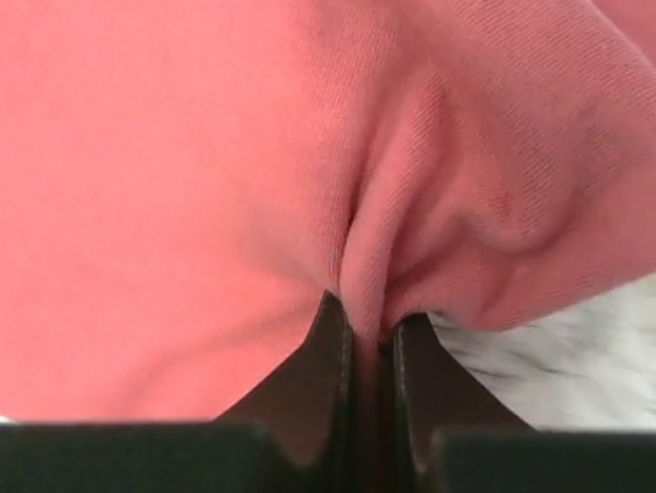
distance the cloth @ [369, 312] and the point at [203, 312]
7.5 centimeters.

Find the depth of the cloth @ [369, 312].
12.0 centimeters.

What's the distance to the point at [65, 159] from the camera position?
21.3 centimeters.

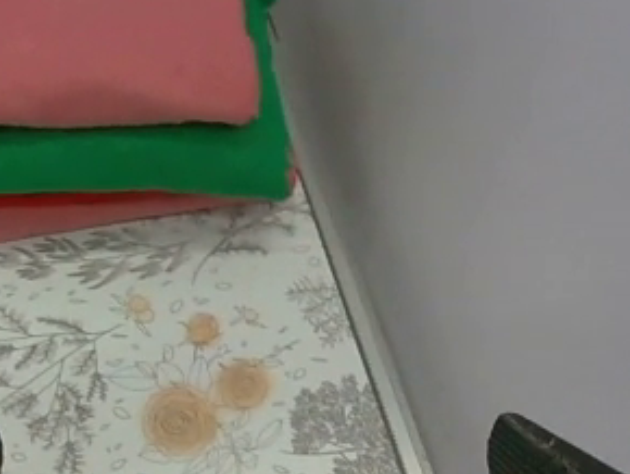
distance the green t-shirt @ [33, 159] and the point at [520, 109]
22.9 centimeters.

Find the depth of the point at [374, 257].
52.4 centimeters.

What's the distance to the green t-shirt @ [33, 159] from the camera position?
41.2 centimeters.

